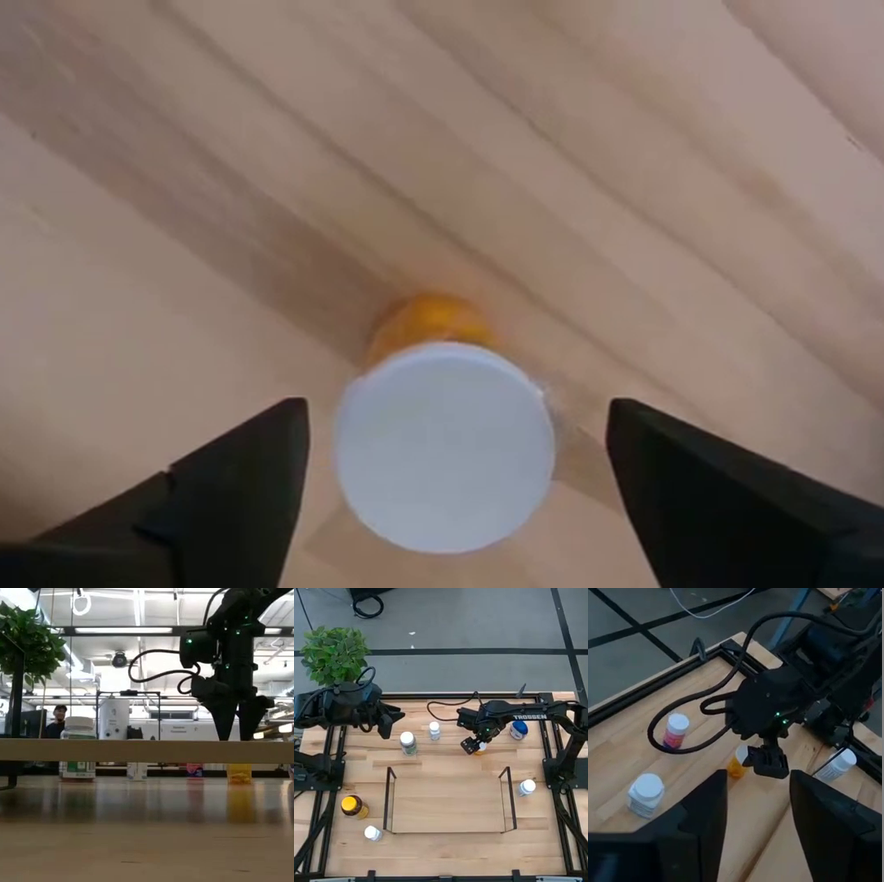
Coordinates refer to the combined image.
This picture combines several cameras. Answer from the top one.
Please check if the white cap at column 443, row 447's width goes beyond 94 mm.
nope
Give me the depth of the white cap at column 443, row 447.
Around 118 mm.
